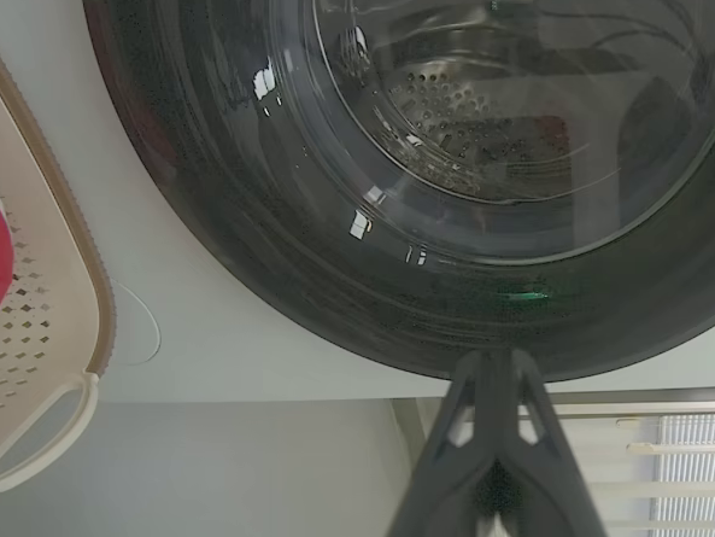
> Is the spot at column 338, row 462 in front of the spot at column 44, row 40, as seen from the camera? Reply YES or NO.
NO
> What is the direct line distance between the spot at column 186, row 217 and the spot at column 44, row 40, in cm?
14.9 centimetres
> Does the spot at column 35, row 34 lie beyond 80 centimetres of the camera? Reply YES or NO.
NO
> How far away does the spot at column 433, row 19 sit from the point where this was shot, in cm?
42.5 centimetres
